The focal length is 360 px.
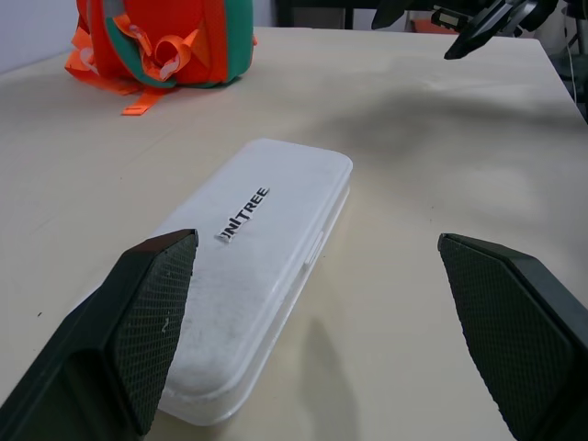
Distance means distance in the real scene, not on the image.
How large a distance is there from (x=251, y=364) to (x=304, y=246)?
0.214 ft

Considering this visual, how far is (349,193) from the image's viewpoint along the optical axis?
26.3 centimetres

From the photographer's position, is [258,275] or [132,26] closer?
[258,275]

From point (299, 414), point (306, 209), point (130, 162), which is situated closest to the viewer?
point (299, 414)

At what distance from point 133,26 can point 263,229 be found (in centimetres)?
34.0

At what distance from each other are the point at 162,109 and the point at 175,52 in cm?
6.8

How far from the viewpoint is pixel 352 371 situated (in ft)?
0.52

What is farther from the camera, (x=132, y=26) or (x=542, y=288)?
(x=132, y=26)

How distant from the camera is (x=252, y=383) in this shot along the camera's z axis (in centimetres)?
14.6

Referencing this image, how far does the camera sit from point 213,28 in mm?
403

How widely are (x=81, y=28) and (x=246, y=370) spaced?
1.617ft

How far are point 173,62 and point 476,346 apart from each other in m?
0.43

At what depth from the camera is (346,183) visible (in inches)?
9.32

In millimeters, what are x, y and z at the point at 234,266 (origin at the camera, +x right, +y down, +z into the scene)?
(-27, 21, 167)

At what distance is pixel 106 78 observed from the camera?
1.522ft

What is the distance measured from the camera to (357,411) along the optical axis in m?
0.15

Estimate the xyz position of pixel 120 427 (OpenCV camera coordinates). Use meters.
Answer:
(-0.031, 0.037, 0.064)

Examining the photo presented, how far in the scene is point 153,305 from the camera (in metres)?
0.07

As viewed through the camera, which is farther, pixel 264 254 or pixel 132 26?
pixel 132 26

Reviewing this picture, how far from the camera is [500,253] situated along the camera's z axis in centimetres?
7.8

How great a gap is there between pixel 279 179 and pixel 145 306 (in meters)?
0.17

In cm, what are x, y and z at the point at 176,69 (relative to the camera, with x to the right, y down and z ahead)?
(-13.5, -17.6, 41.4)

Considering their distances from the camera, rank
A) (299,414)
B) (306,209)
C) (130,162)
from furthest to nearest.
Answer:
(130,162) > (306,209) > (299,414)
